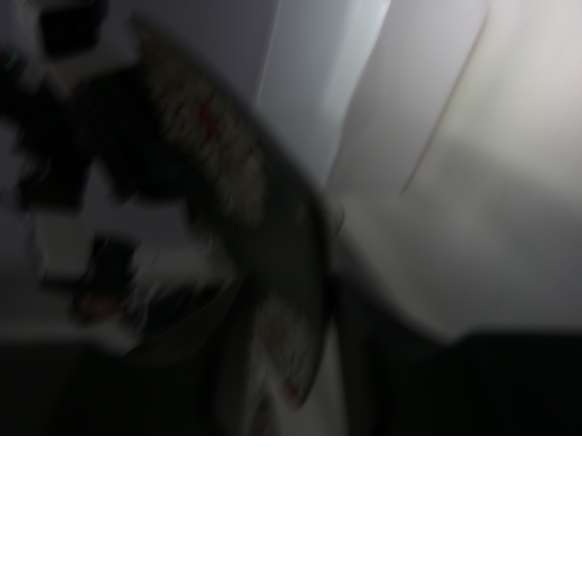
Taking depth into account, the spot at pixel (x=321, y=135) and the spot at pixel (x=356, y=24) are twenty-two centimetres apart.
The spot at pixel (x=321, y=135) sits seventy centimetres from the camera.
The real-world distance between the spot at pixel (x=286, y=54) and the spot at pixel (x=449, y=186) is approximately forty-five centimetres.
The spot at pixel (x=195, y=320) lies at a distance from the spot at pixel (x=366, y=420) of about five centimetres.
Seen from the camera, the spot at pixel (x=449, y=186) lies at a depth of forty-three centimetres.
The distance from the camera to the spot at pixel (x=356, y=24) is sixty-six centimetres.
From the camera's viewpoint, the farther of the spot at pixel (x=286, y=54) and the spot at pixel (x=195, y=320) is the spot at pixel (x=286, y=54).
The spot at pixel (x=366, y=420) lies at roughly seven centimetres from the camera.
